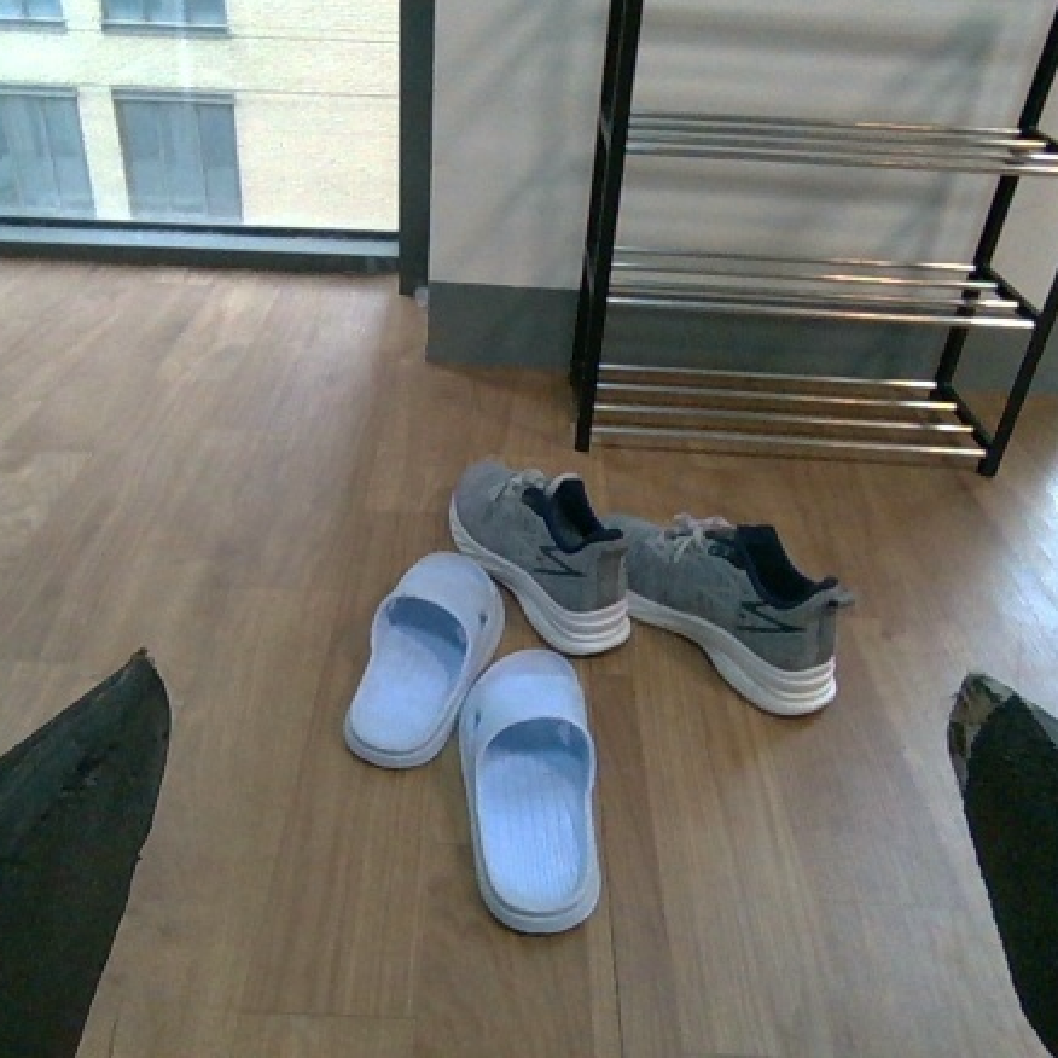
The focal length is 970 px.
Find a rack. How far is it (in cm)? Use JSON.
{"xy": [822, 291], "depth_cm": 127.9}
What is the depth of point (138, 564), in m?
0.964
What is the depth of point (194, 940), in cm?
62.1
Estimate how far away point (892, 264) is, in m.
1.270
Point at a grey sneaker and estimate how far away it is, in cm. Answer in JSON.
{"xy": [527, 525], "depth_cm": 89.0}
